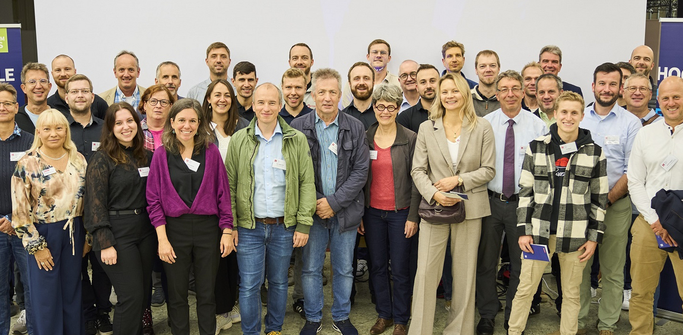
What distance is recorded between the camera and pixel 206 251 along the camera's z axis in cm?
366

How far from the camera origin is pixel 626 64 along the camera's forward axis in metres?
4.74

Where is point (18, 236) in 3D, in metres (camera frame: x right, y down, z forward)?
(-1.77, 0.38, 3.39)

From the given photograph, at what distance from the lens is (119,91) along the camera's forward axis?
516cm

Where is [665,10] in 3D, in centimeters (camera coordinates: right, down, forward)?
(976, -472, 1911)

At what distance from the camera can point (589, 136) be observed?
3.59 m

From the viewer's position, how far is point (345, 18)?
590 cm

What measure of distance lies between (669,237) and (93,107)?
3862 mm

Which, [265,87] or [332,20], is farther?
[332,20]

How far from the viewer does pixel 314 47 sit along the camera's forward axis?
234 inches

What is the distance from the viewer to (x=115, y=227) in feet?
11.5

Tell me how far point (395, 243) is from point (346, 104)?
184cm

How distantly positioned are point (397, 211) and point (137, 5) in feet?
11.2

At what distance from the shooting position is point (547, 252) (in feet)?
12.0

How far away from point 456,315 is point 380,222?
30.0 inches

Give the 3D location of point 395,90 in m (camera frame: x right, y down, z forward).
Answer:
(0.33, -0.48, 3.90)

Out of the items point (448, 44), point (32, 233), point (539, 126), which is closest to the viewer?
point (32, 233)

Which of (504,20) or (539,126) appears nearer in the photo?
(539,126)

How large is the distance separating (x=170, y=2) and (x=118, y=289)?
3211 millimetres

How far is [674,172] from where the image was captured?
11.5 ft

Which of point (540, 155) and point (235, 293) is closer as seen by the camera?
point (540, 155)

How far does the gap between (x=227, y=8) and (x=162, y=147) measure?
2.72 metres

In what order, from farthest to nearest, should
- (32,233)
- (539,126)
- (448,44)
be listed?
(448,44), (539,126), (32,233)
